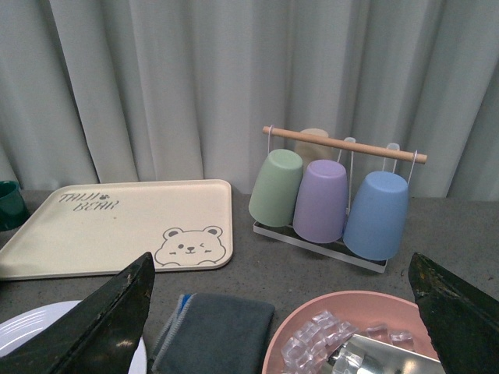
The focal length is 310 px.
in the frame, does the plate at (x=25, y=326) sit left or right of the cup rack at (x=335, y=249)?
Left

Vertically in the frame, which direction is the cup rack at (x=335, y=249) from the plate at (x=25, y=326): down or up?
Up

